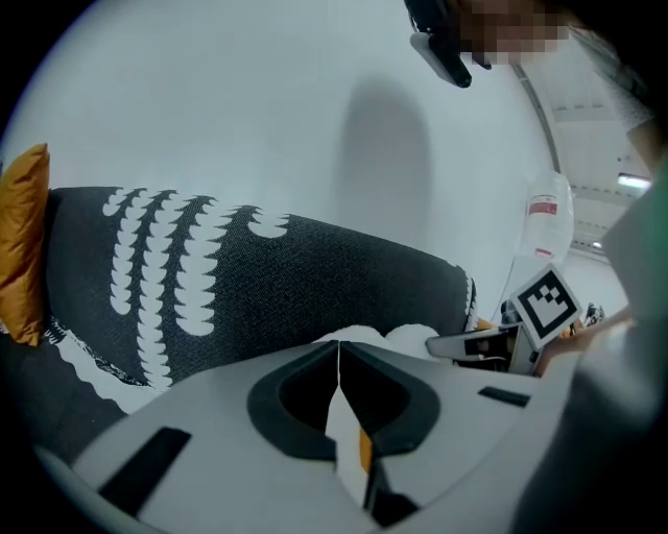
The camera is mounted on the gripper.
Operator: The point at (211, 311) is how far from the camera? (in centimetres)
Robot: 14.2
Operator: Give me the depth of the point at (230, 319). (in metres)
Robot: 0.150
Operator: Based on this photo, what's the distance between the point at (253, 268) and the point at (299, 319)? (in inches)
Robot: 3.1
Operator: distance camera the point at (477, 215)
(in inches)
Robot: 15.2
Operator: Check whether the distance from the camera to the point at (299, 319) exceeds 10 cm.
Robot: yep
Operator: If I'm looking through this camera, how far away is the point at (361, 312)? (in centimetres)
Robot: 21.7
